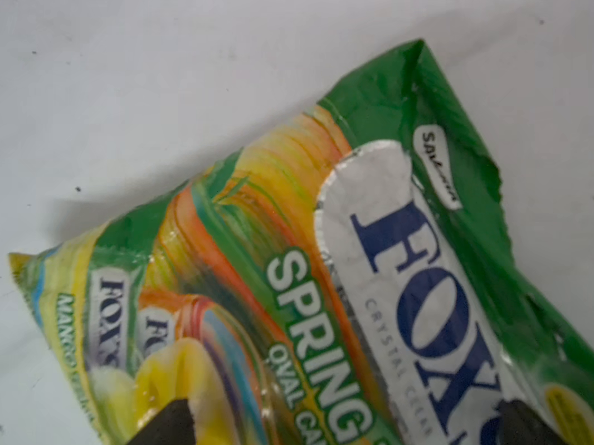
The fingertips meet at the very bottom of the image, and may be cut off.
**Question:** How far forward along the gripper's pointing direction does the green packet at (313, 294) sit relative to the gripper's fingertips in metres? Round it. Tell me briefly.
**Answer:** About 0.01 m along the axis.

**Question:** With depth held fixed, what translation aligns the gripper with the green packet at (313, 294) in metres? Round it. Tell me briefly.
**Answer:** Just 0.01 m left and 0.03 m up.

